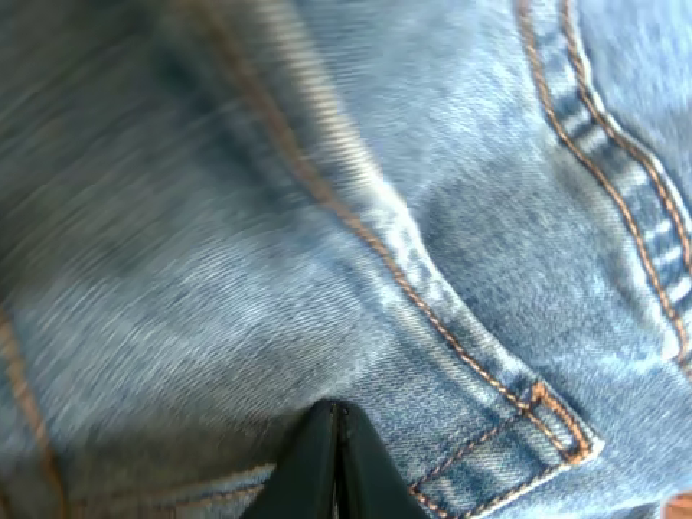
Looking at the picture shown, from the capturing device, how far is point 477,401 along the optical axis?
5.10 inches

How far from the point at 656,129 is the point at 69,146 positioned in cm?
16.9

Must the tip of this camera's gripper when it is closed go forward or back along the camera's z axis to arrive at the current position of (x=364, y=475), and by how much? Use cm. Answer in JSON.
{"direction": "back", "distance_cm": 3.1}

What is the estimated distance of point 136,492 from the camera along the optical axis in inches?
3.97

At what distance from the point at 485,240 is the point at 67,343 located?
10.6 cm

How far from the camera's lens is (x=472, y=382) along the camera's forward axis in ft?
0.421

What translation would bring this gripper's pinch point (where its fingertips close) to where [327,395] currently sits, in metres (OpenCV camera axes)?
(-0.002, 0.000, 0.022)

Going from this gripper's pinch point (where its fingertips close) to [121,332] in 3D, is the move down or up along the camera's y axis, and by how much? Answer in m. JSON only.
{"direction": "up", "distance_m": 0.019}

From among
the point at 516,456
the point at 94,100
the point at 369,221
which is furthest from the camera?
the point at 516,456

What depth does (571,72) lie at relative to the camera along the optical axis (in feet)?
0.465

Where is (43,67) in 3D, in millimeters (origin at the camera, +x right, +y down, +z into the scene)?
(-59, -38, 90)

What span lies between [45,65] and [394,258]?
3.38 inches

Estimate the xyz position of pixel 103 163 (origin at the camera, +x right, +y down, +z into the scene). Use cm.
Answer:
(-5.0, -2.0, 9.5)

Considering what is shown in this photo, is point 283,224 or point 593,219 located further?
point 593,219

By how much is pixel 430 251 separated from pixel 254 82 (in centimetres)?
6.1

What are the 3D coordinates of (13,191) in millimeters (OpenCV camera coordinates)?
(-65, -13, 90)

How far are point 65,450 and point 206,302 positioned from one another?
0.137 ft

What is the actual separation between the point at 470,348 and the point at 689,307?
8.9 cm

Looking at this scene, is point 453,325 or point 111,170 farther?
point 453,325

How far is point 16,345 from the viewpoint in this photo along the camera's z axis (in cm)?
9.2

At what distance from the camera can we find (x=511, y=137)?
0.137 m

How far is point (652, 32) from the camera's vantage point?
0.147 metres

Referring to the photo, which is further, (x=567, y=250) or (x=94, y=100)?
(x=567, y=250)

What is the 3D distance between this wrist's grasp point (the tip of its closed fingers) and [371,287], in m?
0.036

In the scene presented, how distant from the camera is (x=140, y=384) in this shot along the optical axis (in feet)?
0.329

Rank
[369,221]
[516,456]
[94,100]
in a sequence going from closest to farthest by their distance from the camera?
1. [94,100]
2. [369,221]
3. [516,456]

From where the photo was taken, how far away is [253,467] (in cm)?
11.1
